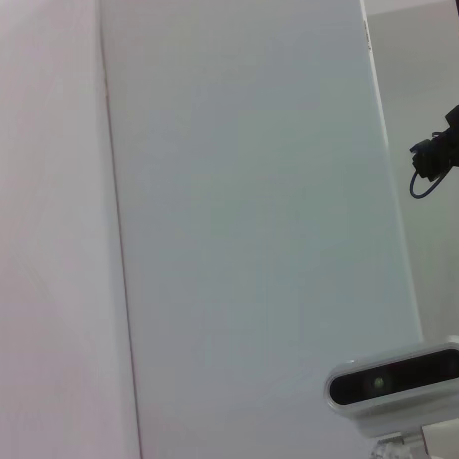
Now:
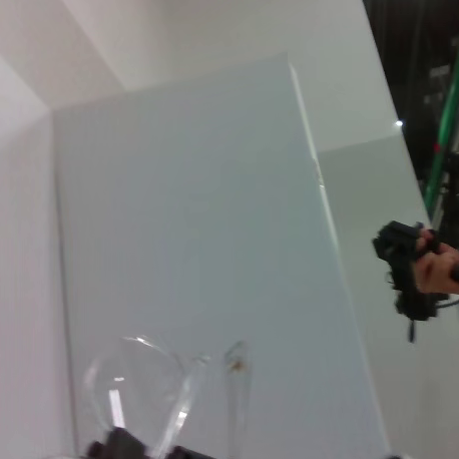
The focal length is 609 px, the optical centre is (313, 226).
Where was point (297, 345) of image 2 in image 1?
[336, 210]
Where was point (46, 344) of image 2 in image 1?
[99, 194]
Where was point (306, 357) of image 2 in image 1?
[344, 222]
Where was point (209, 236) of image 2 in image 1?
[254, 98]
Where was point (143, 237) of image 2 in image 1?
[189, 95]
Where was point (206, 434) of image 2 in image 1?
[248, 286]
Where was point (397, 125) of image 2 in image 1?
out of view
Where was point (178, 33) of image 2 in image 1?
out of view
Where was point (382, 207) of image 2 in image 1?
[426, 79]
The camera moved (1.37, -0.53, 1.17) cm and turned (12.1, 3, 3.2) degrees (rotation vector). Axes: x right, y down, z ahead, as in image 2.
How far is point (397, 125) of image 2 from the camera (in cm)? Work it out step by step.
Same point in image 1: out of view, so can't triangulate
Estimated depth: about 213.2 cm
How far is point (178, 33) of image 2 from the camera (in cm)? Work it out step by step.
Same point in image 1: out of view, so can't triangulate
Estimated depth: about 231.7 cm
